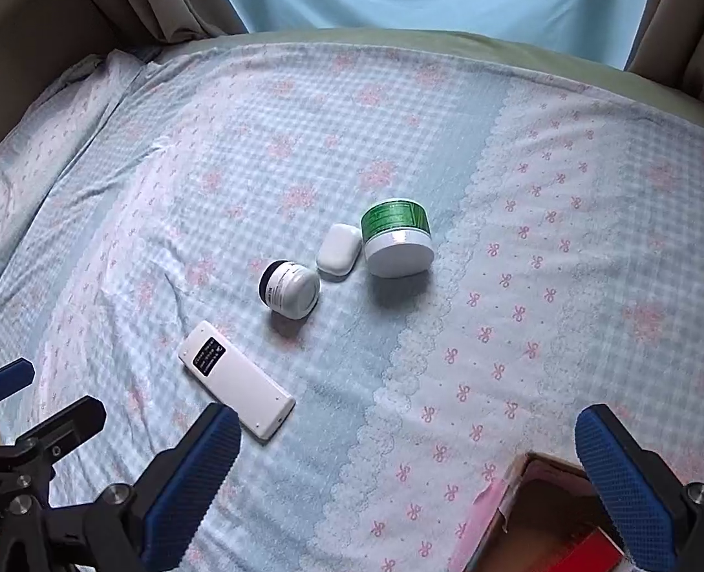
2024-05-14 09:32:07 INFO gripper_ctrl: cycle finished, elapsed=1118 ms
(1) The small white earbud case @ (339,249) vs the spot @ (399,238), which is nearer the lens?
Solution: The spot @ (399,238).
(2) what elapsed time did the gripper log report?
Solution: 1118 ms
(3) How far does the camera sit from the white remote @ (235,381)? Round it.
Solution: 41 cm.
(4) Tell me how far into the scene the spot at pixel (434,181) sits, measured from the camera. Round it.
Solution: 45 cm.
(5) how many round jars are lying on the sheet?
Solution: two jars
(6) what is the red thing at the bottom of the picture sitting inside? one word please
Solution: box
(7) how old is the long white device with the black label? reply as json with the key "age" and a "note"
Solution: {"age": null, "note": "can't tell from a photo"}
